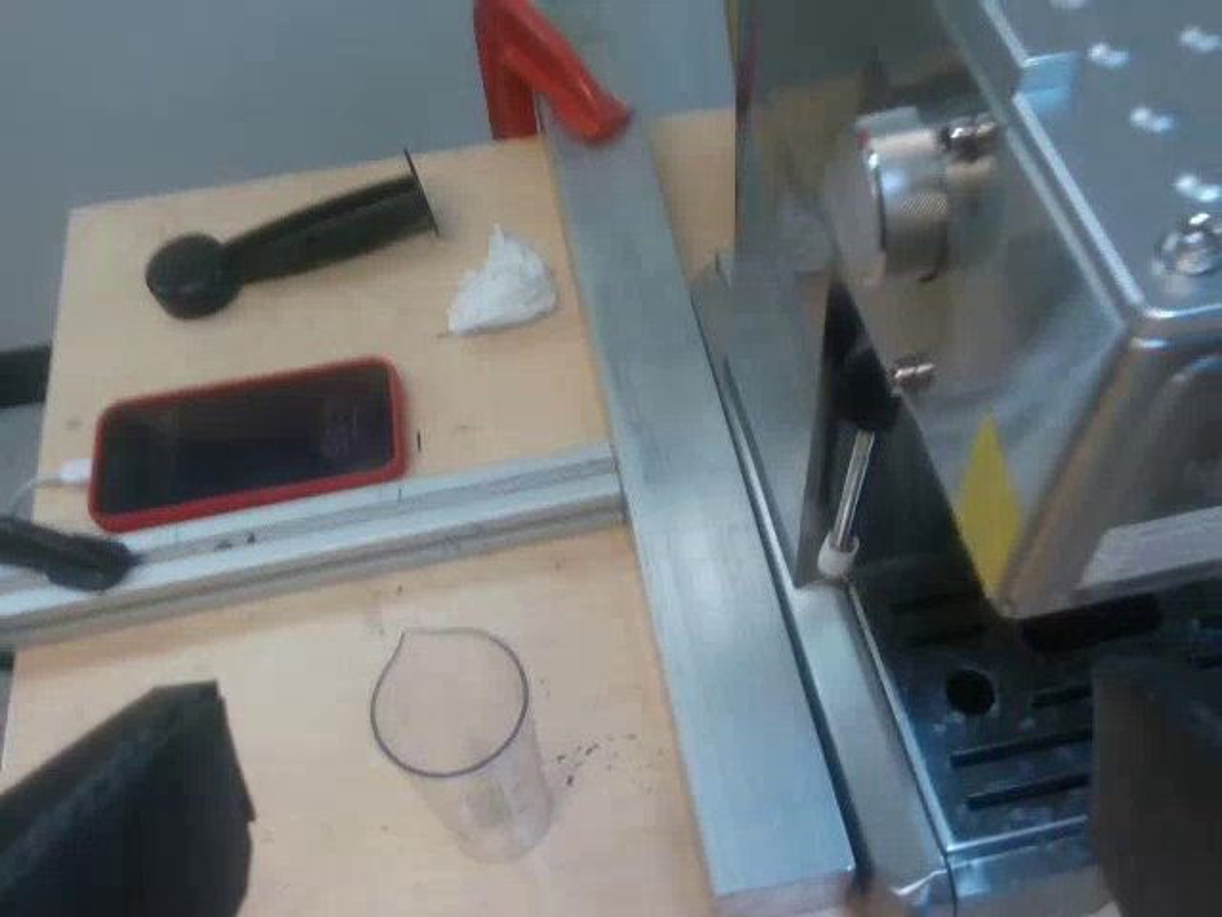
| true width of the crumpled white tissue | 43mm |
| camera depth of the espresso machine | 206mm |
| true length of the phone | 154mm |
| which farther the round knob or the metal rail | the metal rail |
